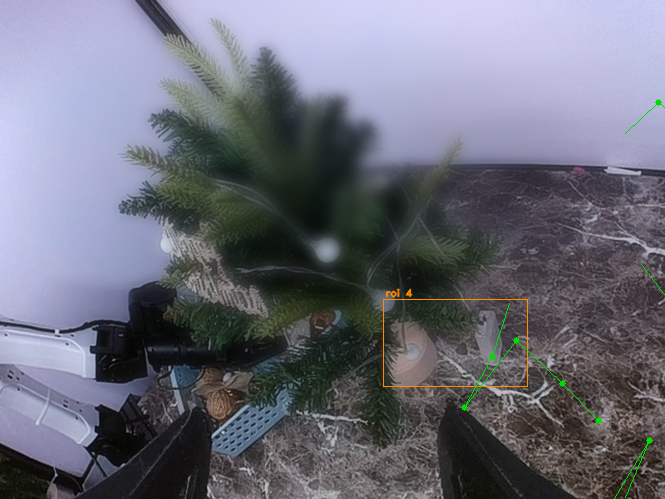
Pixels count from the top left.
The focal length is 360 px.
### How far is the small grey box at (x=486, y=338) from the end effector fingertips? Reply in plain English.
The small grey box at (x=486, y=338) is 11.8 inches away.

